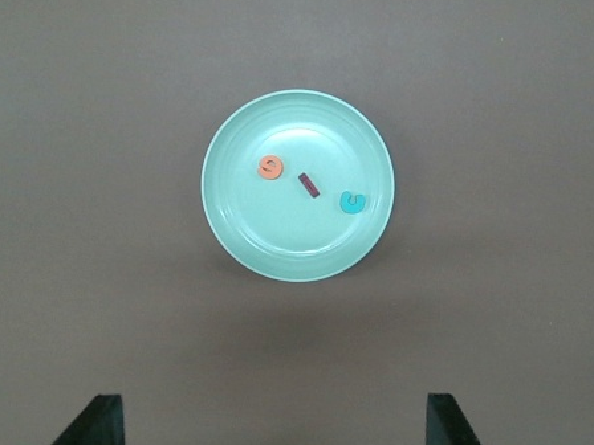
[request] Please estimate the fingertips' distance from the green plate at pixel (298, 245).
[reply] It measures 39.0 centimeters.
